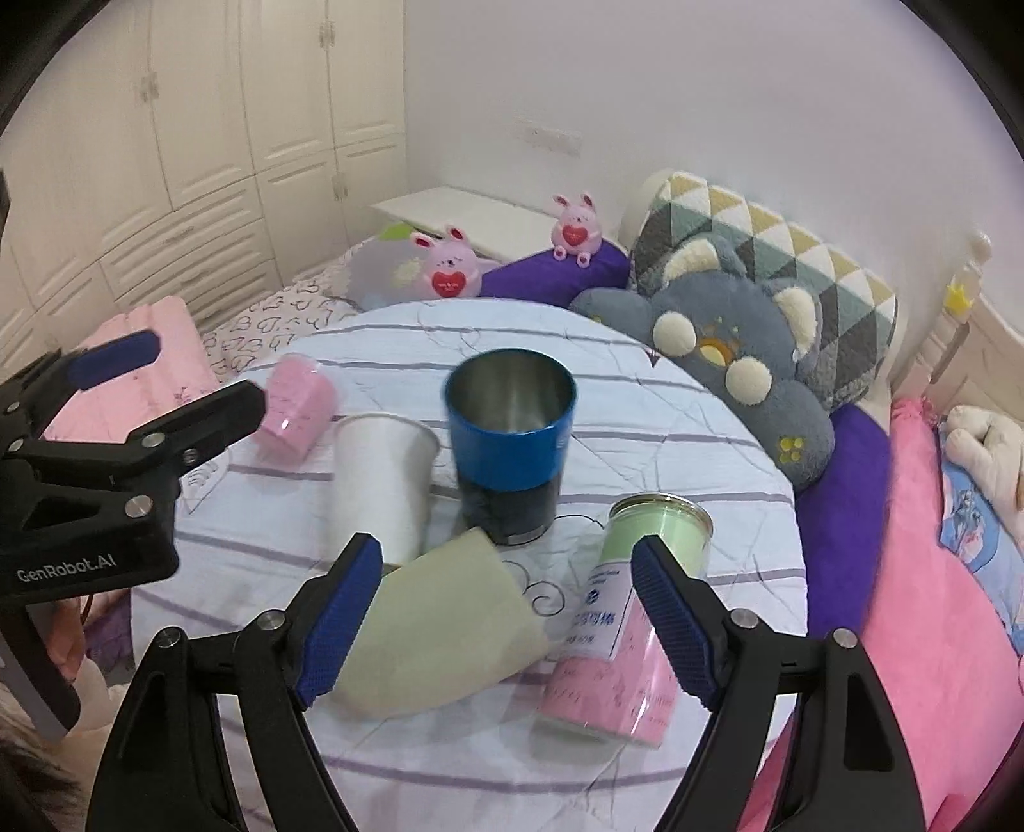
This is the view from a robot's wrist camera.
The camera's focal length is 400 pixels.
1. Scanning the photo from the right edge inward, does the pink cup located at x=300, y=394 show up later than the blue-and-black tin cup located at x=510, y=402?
yes
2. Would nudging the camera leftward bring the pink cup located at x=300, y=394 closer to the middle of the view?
yes
